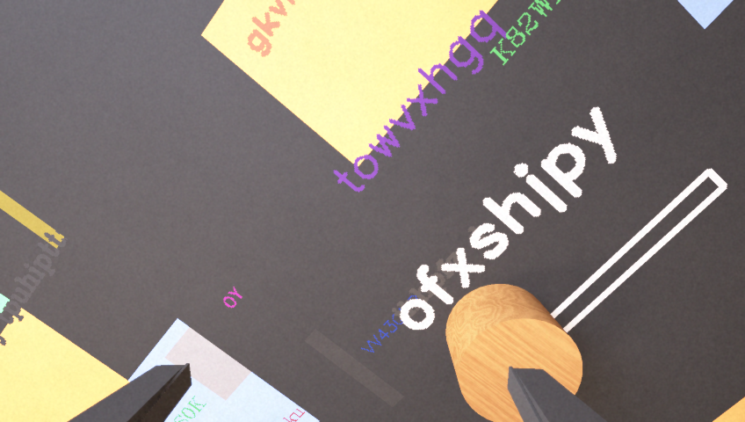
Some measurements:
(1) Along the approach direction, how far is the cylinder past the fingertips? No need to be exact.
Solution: 2 inches
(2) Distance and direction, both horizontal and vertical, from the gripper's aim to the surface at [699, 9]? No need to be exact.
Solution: 6 inches to the right, then 5 inches up
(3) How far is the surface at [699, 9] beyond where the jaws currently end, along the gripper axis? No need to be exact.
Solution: 3 inches
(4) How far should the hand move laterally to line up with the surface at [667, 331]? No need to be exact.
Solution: 6 inches to the right
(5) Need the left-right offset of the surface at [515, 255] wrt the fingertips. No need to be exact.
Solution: 3 inches to the right
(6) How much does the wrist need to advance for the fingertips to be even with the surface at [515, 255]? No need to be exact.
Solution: 3 inches
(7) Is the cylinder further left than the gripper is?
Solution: nope
